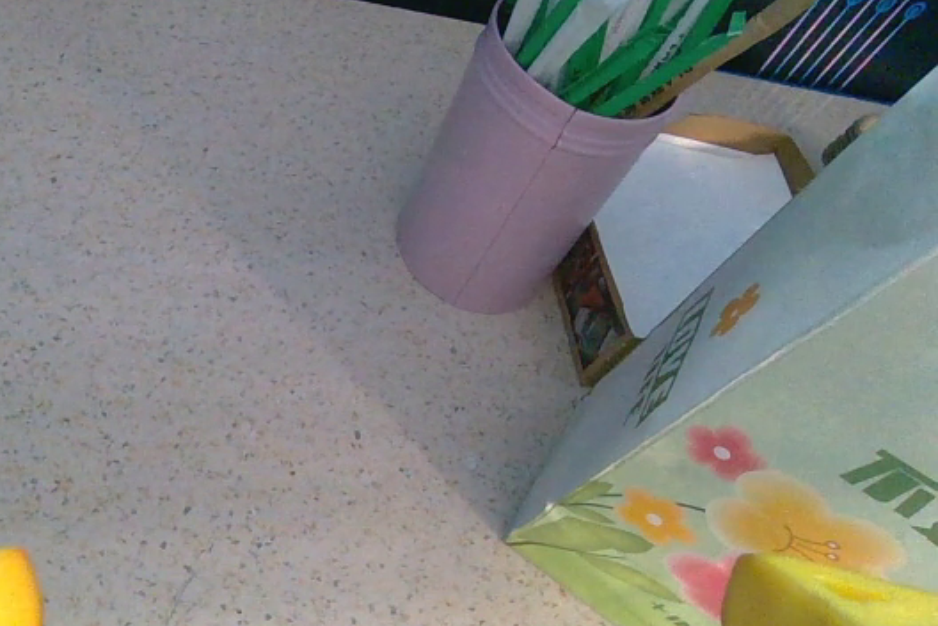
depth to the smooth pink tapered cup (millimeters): 340
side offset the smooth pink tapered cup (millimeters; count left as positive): -68
